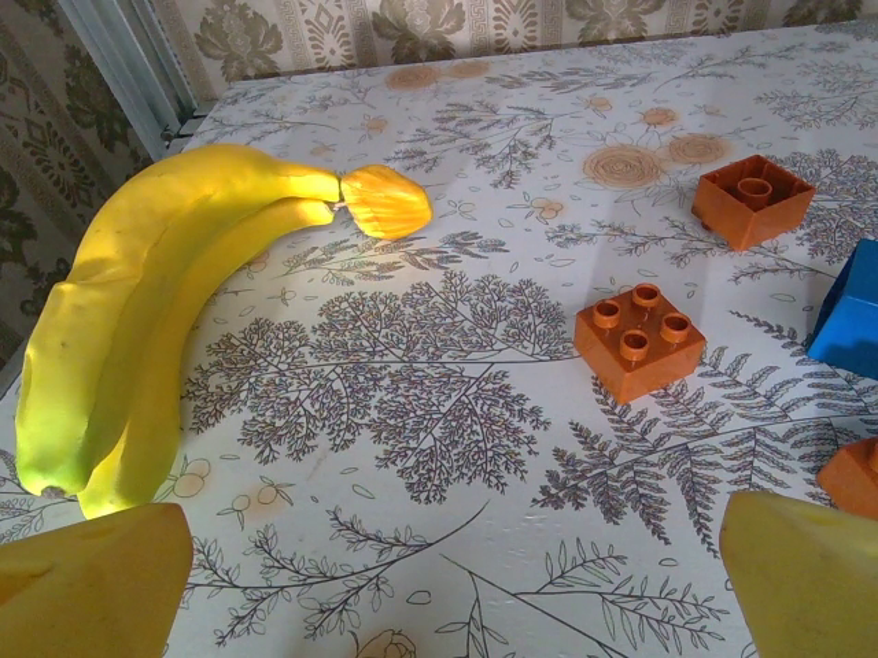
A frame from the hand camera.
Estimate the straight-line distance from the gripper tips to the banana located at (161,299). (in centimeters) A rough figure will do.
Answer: 16 cm
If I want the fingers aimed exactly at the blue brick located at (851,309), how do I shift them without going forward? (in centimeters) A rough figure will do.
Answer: 13 cm to the right; 0 cm up
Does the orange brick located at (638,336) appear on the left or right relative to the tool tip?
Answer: right
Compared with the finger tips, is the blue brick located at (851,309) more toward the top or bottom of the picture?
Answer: top
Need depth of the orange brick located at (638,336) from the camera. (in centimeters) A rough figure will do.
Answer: 18 cm
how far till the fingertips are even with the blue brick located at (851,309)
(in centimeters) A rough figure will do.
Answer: 9 cm
